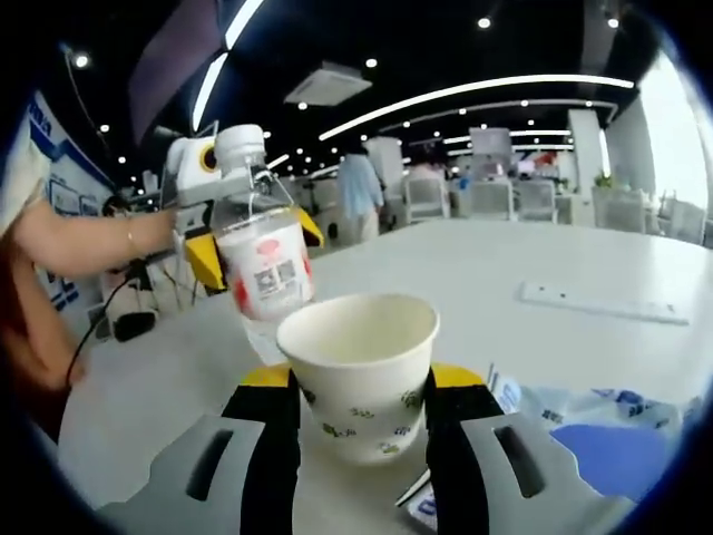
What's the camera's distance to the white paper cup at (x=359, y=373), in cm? 7 centimetres, roughly.
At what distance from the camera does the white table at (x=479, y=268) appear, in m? I'd say 0.36 metres.
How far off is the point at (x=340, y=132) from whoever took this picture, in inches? It's about 181 inches away.
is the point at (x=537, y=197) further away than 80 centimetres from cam Yep.
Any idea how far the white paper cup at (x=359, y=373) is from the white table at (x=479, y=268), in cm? That's roughly 35 centimetres.
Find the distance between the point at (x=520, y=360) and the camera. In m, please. I'd estimate 0.15 metres.
